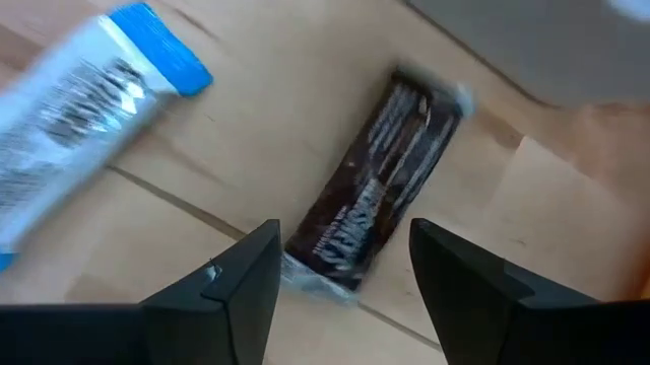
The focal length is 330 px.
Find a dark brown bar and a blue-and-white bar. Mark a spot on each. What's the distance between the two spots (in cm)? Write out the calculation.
Dark brown bar: pixel (387, 183), depth ≈ 11.0 cm
Blue-and-white bar: pixel (85, 96), depth ≈ 9.7 cm
Offset in the image plane ≈ 9.5 cm
Depth offset = 11.0 − 9.7 = 1.3 cm
Distance = √(offset in the image plane² + depth offset²) = √(9.5² + 1.3²) = 9.6 cm
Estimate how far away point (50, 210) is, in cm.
9.9
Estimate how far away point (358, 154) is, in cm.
10.8
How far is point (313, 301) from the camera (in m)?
0.116
